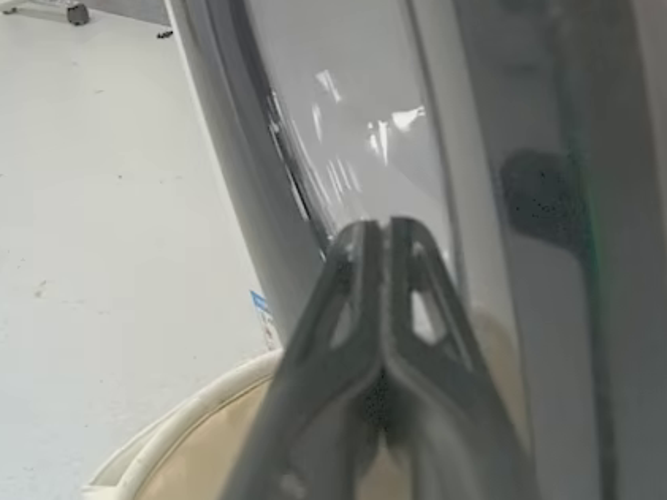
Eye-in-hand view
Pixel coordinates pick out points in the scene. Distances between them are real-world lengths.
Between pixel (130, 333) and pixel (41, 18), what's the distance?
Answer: I'd say 127.1 centimetres.
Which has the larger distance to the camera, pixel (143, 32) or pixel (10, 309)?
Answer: Pixel (143, 32), by depth.
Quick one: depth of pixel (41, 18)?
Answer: 183.7 centimetres, roughly.
